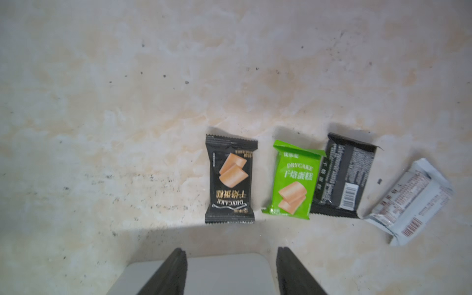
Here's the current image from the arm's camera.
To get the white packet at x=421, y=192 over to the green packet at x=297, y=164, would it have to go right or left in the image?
left
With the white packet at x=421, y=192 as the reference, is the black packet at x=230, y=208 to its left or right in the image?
left
